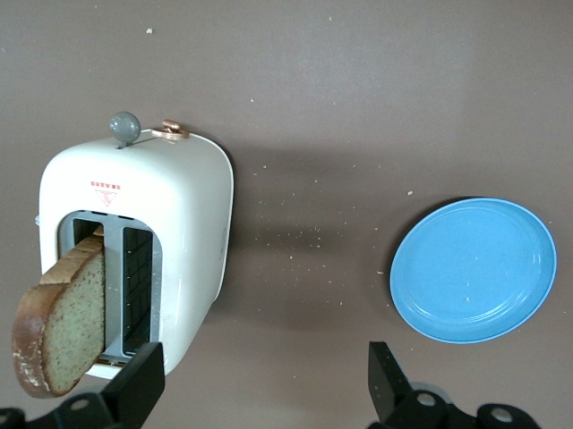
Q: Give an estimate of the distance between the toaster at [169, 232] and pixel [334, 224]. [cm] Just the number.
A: 22.1
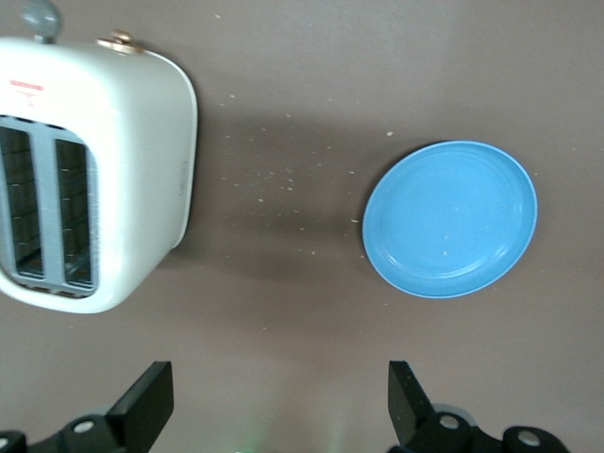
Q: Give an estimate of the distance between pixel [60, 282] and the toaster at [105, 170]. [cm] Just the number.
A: 12.1
